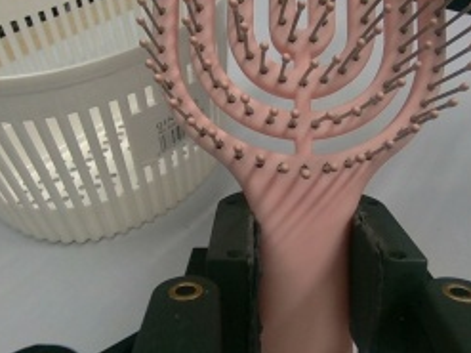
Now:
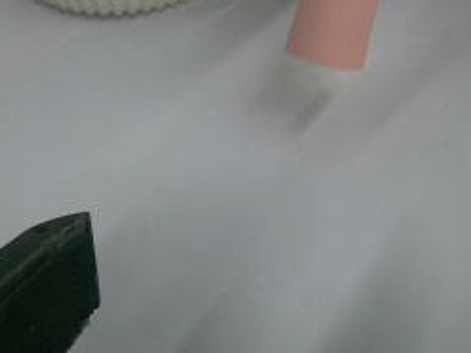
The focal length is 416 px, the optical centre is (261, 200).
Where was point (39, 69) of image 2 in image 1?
out of view
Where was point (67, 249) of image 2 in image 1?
on the gripper
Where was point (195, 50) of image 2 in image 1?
[154, 281]
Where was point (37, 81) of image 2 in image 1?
out of view
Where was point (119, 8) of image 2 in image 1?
[81, 237]
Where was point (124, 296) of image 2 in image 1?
out of view
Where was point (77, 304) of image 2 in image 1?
on the gripper
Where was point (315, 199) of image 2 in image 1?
out of view
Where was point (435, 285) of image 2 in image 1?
out of view
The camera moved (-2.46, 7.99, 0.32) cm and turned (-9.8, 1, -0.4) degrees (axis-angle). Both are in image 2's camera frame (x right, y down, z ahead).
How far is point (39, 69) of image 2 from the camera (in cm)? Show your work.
In image 1: out of view, so can't triangulate
Depth: about 19.5 cm
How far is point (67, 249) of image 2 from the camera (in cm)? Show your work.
In image 1: it moves with the camera, so can't triangulate
Depth: about 7.7 cm
